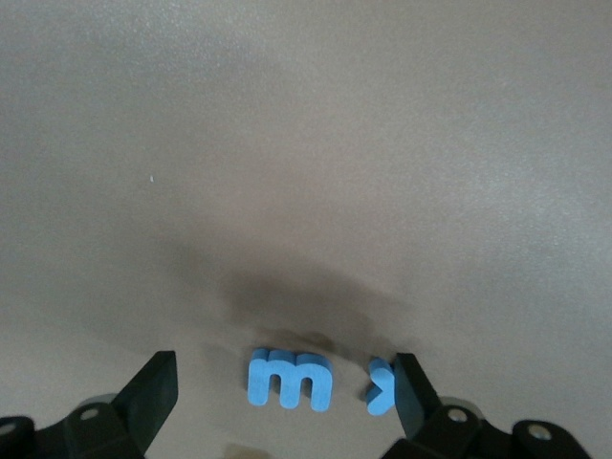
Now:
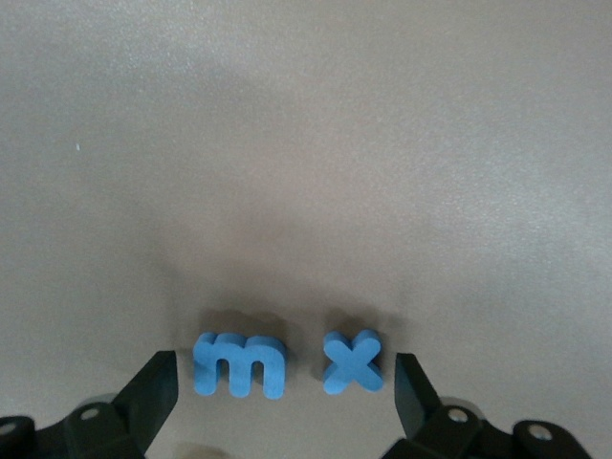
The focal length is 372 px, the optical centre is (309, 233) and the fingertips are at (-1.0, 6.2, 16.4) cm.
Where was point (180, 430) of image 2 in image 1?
[230, 433]
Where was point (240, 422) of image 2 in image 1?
[286, 429]
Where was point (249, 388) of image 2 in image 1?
[297, 401]
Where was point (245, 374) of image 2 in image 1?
[295, 388]
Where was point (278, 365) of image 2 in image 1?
[326, 382]
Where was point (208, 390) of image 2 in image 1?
[260, 401]
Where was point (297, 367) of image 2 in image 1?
[342, 385]
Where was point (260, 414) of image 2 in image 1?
[305, 423]
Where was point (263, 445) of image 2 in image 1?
[305, 450]
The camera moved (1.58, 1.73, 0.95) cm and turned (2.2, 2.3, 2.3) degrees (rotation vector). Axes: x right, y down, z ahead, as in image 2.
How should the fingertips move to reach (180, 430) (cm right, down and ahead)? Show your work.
In image 1: (230, 433)
Lens distortion: small
With the camera's turn undone = (230, 433) rotated by (-2.2, -2.3, -2.3) degrees = (221, 457)
Shift in x = 221 - 180 = 41 px
Pixels from centre = 221 - 309 = -88 px
Depth = (focal length * move right - pixels from centre * move ahead) / shift = (372 * 1.58 - (-88) * 0.95) / 41 = (587.76 - (-83.6)) / 41 = 671.36 / 41 = 16.4 cm
Right of the camera = (x - centre x) * depth / focal length = (180 - 309) * 16.4 / 372 = -5.7 cm
Down from the camera = (y - centre y) * depth / focal length = (430 - 233) * 16.4 / 372 = 8.7 cm
Offset = (right, down, depth) - fingertips = (-5.7, 8.7, 16.4) - (-1.0, 6.2, 16.4) = (-4.7, 2.5, 0.0) cm
Between the fingers? no
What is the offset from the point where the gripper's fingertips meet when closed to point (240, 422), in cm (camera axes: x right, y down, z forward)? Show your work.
In image 1: (286, 429)
Lens distortion: small
With the camera's turn undone = (286, 429) rotated by (-2.2, -2.3, -2.3) degrees = (279, 449)
Shift in x = 279 - 240 = 39 px
Pixels from centre = 279 - 309 = -30 px
Depth = (focal length * move right - pixels from centre * move ahead) / shift = (372 * 1.58 - (-30) * 0.95) / 39 = (587.76 - (-28.5)) / 39 = 616.26 / 39 = 15.8 cm
Right of the camera = (x - centre x) * depth / focal length = (240 - 309) * 15.8 / 372 = -2.9 cm
Down from the camera = (y - centre y) * depth / focal length = (422 - 233) * 15.8 / 372 = 8.0 cm
Offset = (right, down, depth) - fingertips = (-2.9, 8.0, 15.8) - (-1.0, 6.2, 16.4) = (-1.9, 1.8, -0.6) cm
Between the fingers? maybe
